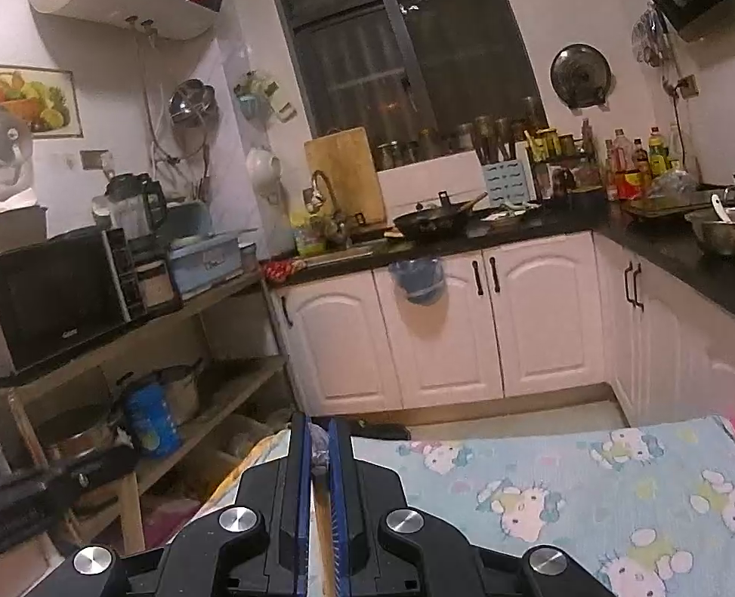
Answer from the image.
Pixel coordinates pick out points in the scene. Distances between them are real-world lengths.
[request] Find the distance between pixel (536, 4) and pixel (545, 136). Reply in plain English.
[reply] About 2.2 feet.
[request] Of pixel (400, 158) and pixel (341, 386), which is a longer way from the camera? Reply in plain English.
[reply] It would be pixel (400, 158).
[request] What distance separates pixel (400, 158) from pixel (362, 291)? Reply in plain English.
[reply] Roughly 2.6 feet.
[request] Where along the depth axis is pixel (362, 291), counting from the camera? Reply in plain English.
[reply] Close to 5.7 feet.
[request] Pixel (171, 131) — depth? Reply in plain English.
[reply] I'd estimate 6.1 feet.
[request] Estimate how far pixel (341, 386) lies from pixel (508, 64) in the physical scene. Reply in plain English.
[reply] 5.5 feet or so.
